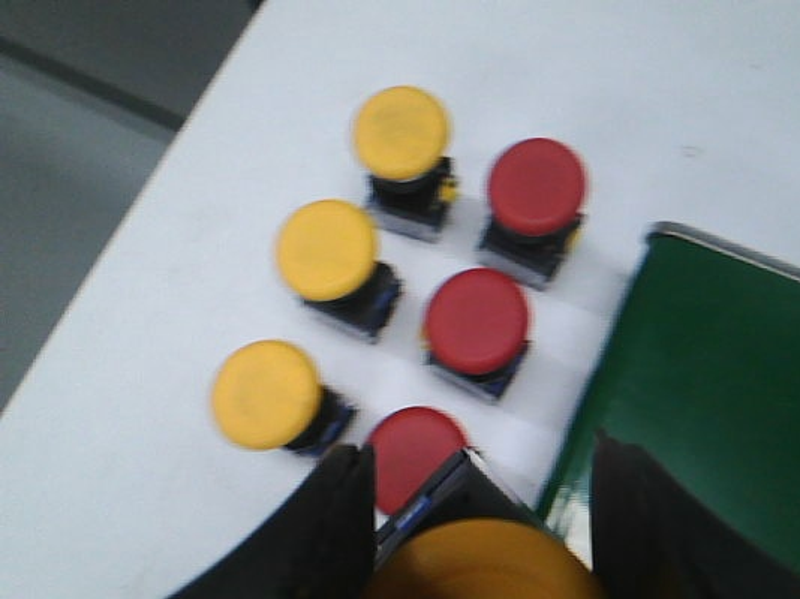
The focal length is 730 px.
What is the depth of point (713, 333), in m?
0.259
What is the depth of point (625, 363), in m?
0.259
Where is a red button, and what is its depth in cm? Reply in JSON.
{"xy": [537, 178], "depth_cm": 27.0}
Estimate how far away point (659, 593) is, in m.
0.091
